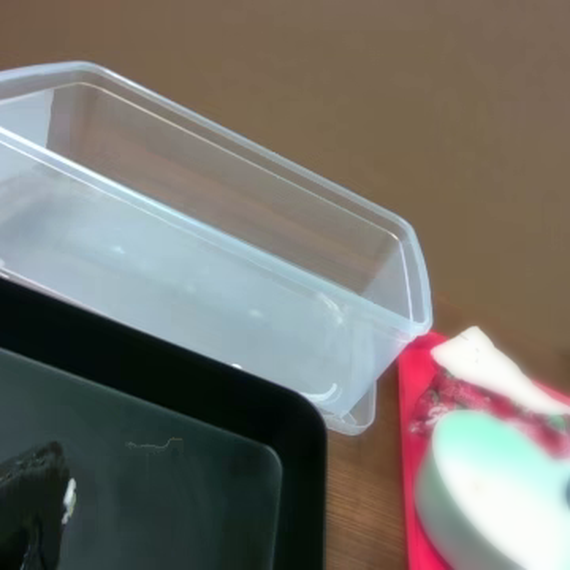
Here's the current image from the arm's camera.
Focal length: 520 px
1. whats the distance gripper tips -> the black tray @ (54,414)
roughly 23.1 centimeters
